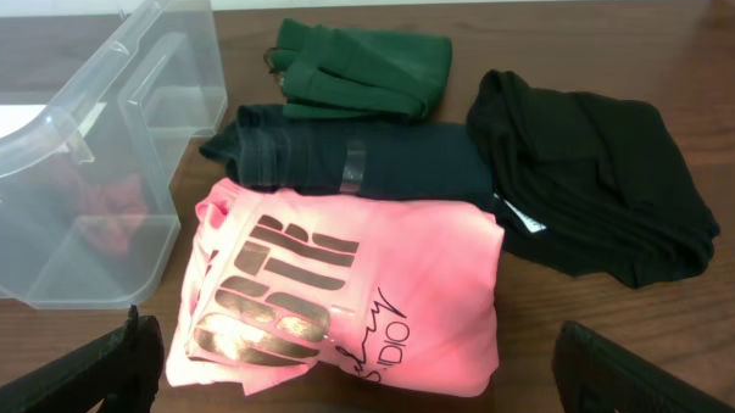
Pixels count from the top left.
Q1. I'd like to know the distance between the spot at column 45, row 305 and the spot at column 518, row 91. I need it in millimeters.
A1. Around 350 millimeters, point to point.

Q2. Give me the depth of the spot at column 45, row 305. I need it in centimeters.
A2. 23.4 centimeters, roughly.

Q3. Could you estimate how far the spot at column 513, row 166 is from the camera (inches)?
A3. Depth: 10.3 inches.

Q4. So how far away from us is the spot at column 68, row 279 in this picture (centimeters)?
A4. Approximately 20.7 centimeters.

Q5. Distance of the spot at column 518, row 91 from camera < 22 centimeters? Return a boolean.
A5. false

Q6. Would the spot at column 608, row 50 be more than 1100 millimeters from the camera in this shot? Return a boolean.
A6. false

